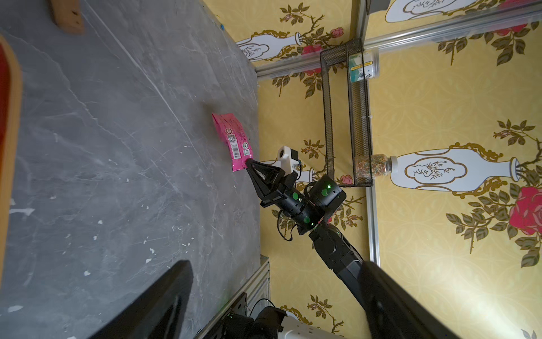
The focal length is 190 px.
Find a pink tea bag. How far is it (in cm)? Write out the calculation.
Position in the image: (228, 126)
Opposite edges: (224, 114), (245, 168)
Apparent span = √((245 − 224)² + (168 − 114)²) = 58 px
Real span ≈ 12.3 cm
Depth = focal length × real span ÷ apparent span = 190 × 12.3 ÷ 58 = 40.3 cm
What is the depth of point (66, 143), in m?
0.219
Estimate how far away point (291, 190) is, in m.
0.410
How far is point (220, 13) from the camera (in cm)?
53.9
